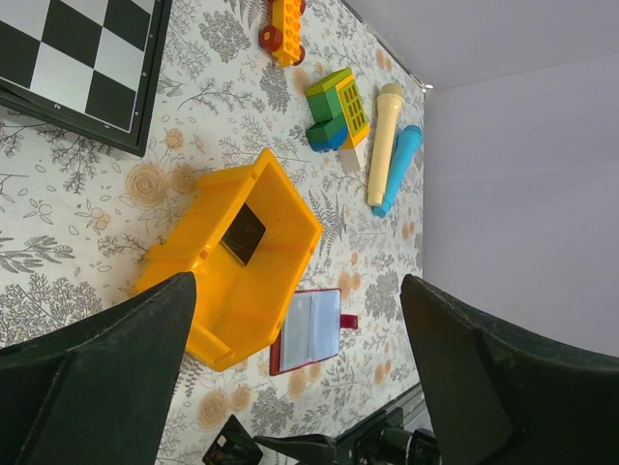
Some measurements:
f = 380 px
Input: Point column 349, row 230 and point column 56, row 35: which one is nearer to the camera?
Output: Point column 56, row 35.
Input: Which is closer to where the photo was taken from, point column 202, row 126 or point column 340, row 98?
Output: Point column 202, row 126.
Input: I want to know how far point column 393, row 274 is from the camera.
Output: 0.774 m.
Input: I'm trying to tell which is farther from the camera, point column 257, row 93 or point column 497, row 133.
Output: Point column 497, row 133.
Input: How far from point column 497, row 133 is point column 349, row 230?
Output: 0.518 m.
